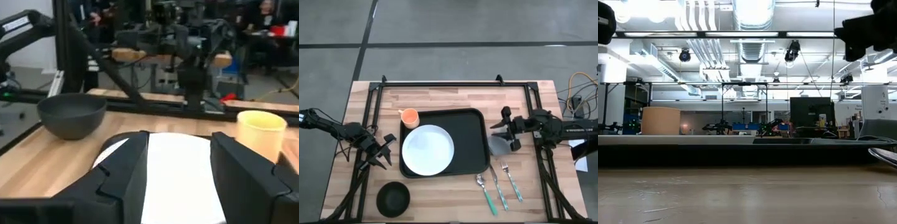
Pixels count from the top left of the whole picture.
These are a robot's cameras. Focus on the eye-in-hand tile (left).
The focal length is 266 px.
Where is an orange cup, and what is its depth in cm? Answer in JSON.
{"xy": [261, 132], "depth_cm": 47.9}
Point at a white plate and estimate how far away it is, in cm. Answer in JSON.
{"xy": [177, 179], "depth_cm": 45.4}
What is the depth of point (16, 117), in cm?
258.1
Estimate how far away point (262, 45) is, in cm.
378.0
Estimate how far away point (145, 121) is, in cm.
70.2
